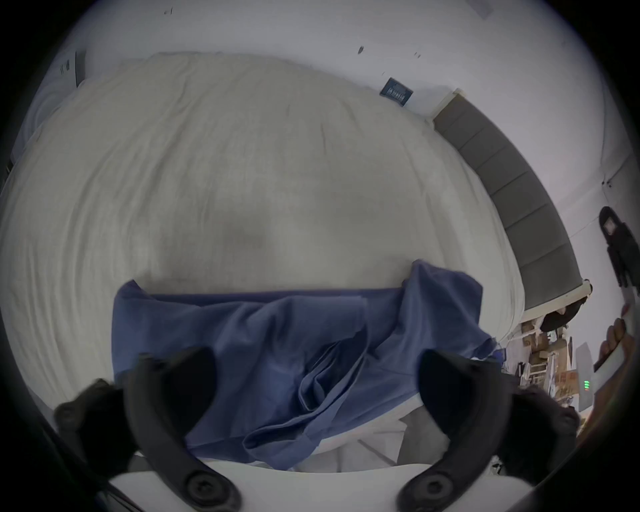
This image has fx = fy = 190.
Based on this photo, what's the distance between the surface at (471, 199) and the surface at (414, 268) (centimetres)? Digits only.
50.5
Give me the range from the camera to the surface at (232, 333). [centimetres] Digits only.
12.1
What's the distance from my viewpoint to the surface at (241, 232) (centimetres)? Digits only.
17.2
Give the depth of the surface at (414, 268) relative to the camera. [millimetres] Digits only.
243
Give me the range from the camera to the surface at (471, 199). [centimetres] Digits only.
49.4
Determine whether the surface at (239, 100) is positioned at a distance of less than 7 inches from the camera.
nope
